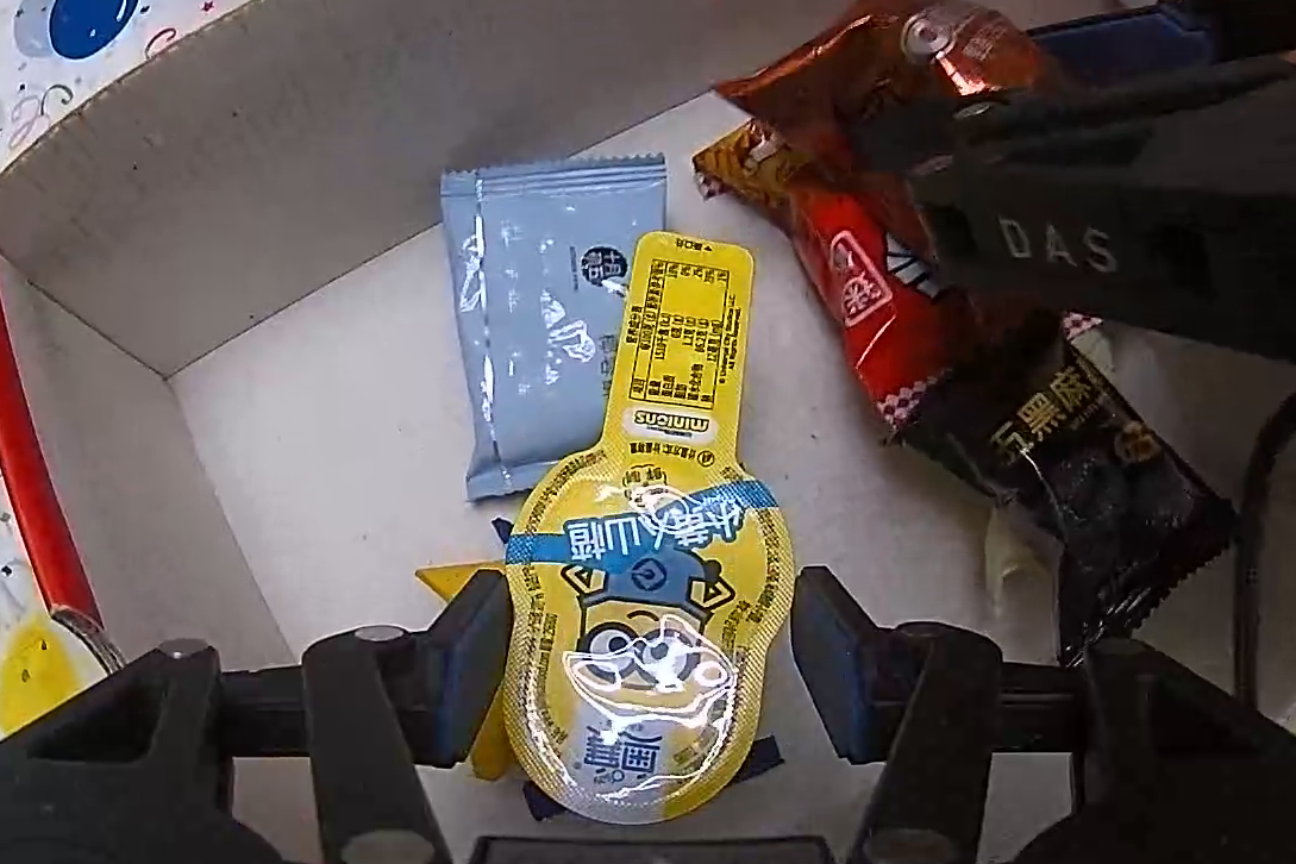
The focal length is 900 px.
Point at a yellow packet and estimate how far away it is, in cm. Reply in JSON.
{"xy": [650, 559], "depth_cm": 15.7}
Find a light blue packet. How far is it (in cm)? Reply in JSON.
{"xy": [538, 237], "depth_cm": 23.1}
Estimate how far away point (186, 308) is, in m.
0.22
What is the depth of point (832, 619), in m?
0.12
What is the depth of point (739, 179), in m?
0.25
